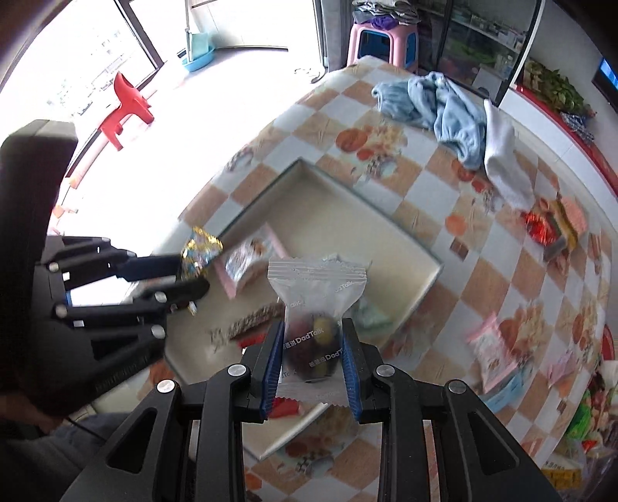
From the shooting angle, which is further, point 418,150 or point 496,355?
point 418,150

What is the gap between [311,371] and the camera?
0.333 feet

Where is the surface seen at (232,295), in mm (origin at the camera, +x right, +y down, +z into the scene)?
(-86, 35, 249)

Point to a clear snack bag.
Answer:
(315,301)

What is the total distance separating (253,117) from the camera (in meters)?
1.112

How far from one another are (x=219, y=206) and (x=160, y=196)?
1.051m

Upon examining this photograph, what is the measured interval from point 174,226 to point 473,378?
44.2cm

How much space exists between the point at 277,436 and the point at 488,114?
19.92 inches

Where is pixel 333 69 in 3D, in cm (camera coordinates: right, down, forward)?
(13.5, -121.1, 111.9)

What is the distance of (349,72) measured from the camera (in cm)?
35.2

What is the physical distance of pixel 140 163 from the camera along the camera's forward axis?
3.781 ft

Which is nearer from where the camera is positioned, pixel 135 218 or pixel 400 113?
pixel 400 113

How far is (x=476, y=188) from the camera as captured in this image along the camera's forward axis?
0.272m

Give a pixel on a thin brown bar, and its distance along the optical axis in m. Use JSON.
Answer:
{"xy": [255, 323], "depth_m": 0.239}

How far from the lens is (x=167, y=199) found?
3.400 ft

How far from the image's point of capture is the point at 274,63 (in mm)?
1259

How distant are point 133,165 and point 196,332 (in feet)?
5.154

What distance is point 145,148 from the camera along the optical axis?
1187mm

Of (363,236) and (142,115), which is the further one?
(142,115)
